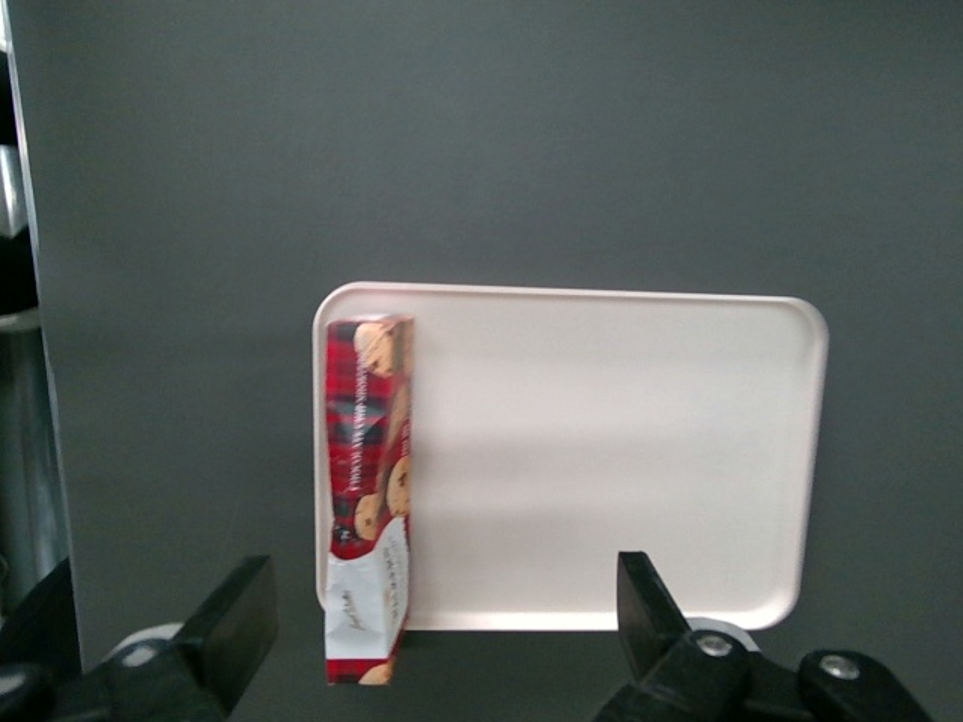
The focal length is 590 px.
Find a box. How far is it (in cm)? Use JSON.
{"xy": [369, 483], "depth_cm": 34.1}
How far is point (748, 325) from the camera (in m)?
0.42
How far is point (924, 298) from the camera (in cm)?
42.5
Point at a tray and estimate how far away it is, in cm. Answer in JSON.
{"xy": [604, 452], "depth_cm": 43.2}
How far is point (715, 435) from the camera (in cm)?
43.3
